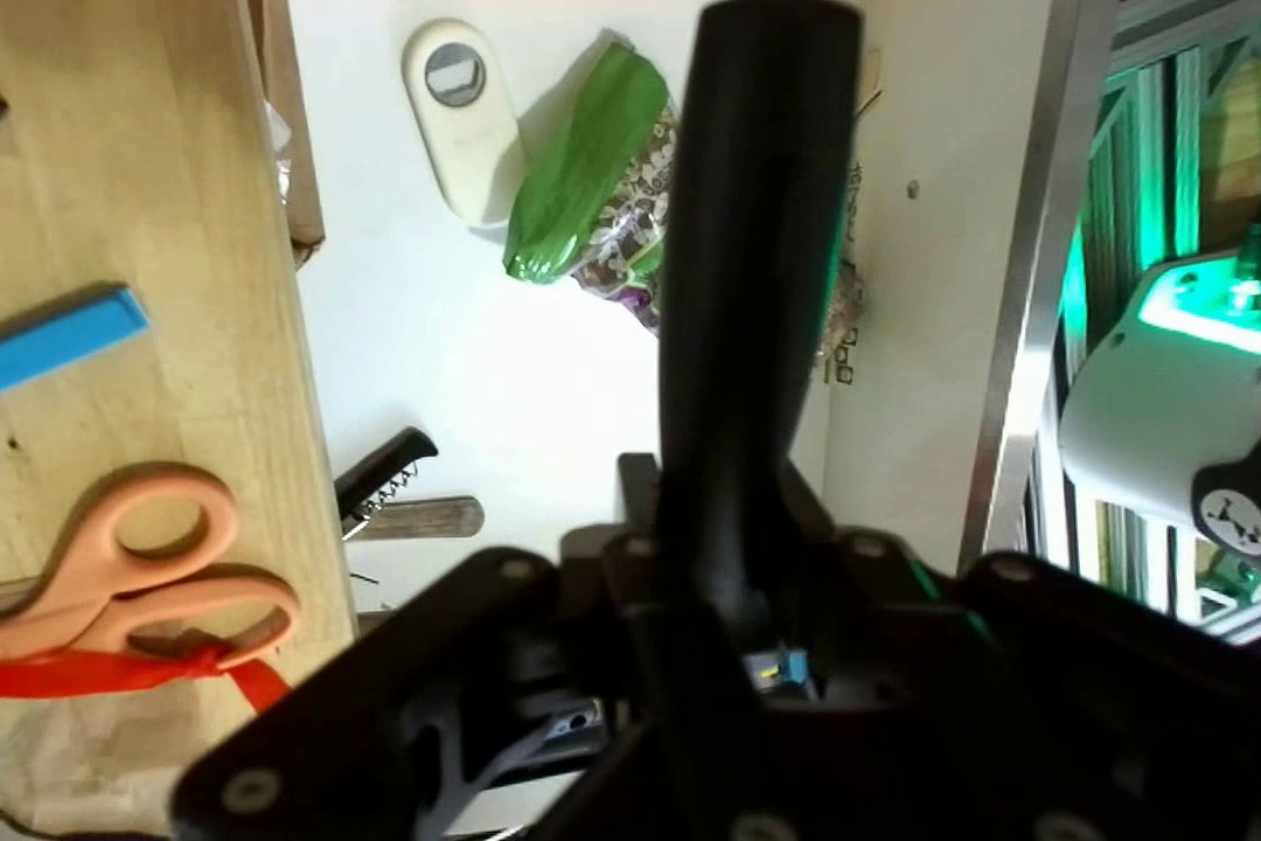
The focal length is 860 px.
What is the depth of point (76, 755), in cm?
33.0
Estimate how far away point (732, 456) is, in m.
0.137
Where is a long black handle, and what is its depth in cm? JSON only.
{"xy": [773, 80], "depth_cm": 11.4}
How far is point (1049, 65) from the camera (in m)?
0.361
